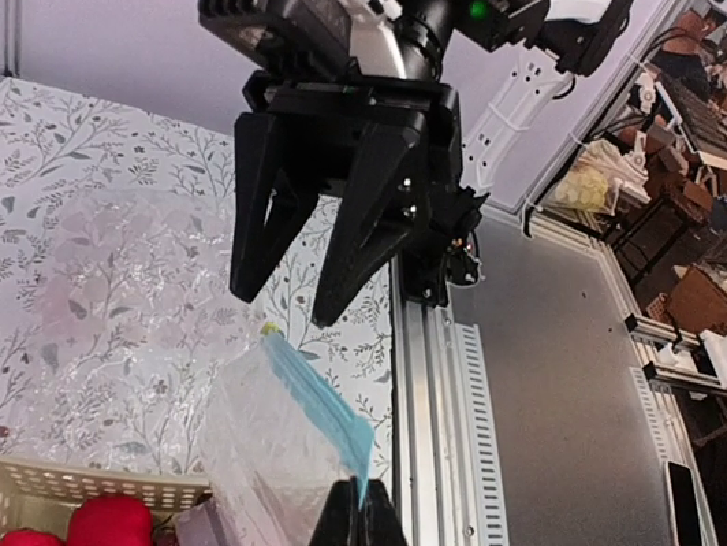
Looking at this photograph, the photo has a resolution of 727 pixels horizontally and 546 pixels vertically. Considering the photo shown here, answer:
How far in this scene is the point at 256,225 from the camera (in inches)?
7.46

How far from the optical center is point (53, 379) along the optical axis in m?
0.36

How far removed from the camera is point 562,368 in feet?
2.11

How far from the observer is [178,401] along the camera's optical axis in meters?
0.41

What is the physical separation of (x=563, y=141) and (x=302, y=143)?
0.72 m

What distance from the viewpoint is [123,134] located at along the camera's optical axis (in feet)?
2.01

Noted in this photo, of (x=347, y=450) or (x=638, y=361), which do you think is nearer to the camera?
(x=347, y=450)

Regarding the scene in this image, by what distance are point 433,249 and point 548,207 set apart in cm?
48.8

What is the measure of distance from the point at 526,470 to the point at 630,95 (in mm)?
624

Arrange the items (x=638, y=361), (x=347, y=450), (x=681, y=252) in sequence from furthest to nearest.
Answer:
(x=681, y=252), (x=638, y=361), (x=347, y=450)

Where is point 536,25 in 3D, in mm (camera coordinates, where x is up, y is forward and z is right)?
(158, 257, 112)

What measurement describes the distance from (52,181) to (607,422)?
84.2cm

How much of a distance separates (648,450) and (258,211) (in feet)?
2.30

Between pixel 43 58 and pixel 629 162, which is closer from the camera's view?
pixel 43 58

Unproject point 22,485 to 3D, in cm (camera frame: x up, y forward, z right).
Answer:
(-16.2, 26.2, -25.6)

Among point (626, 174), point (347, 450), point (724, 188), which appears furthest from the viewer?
point (724, 188)

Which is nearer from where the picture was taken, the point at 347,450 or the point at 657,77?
the point at 347,450

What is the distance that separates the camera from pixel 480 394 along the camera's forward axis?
55.3 centimetres

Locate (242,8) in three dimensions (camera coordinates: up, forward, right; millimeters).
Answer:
(76, 117, -35)

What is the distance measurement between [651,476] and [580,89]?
2.098ft

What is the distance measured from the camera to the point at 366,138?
17.6cm

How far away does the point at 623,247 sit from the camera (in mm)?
2590

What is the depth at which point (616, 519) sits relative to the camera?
0.49 m
